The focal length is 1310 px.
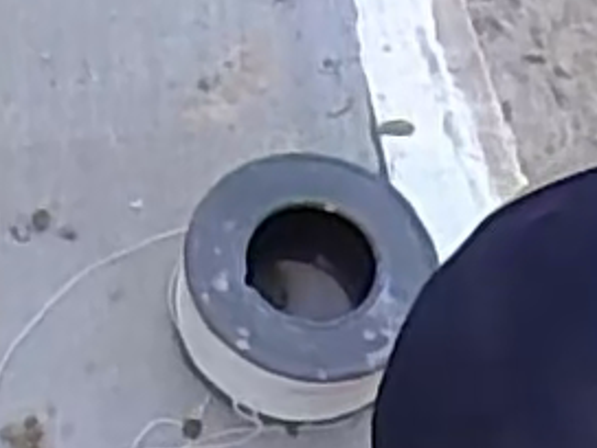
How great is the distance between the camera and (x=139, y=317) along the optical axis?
1.518 ft

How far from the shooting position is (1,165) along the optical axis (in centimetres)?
48.1

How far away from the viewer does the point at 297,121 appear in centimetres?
51.5

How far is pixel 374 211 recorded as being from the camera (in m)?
0.450

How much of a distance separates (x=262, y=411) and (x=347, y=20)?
0.571 ft

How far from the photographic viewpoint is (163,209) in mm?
484

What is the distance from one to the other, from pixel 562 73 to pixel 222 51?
0.711 feet

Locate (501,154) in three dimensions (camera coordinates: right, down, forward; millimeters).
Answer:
(88, -30, 591)

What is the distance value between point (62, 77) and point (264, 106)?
0.263ft

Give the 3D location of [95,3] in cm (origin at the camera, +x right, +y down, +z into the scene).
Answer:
(-8.3, -9.0, 52.7)

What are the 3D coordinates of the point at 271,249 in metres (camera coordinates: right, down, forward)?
(-0.010, 0.009, 0.477)

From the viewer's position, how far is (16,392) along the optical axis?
44.1 cm

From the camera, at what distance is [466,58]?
61.3 cm

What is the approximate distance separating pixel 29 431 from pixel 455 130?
24.9cm

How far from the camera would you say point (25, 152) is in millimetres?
486

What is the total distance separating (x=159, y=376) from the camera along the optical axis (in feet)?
1.481
